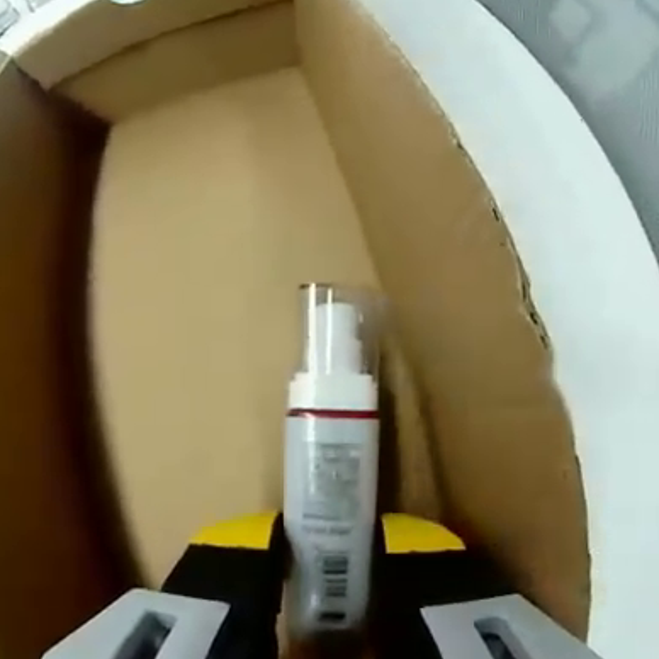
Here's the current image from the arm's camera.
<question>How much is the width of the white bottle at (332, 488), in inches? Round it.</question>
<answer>Width-wise, the white bottle at (332, 488) comes in at 1in.</answer>
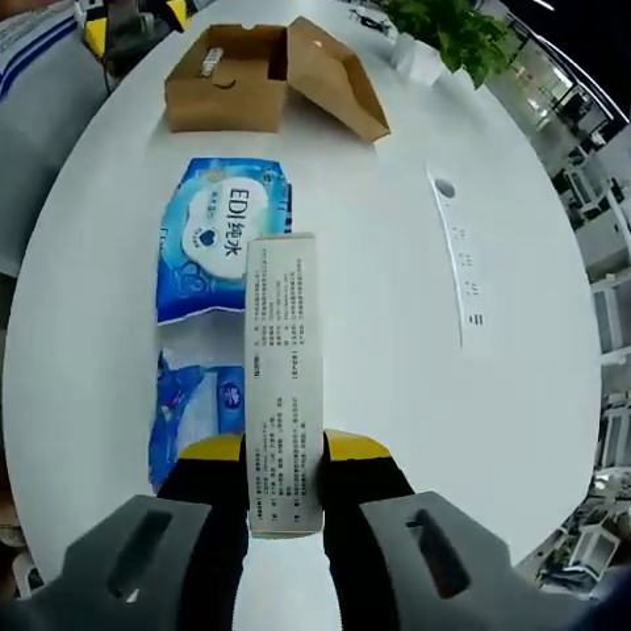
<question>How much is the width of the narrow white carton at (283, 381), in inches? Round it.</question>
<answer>Width-wise, the narrow white carton at (283, 381) comes in at 1in.</answer>
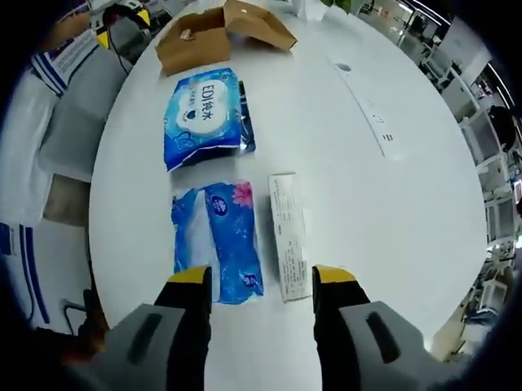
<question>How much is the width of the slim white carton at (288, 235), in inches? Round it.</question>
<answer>Width-wise, the slim white carton at (288, 235) comes in at 1in.</answer>
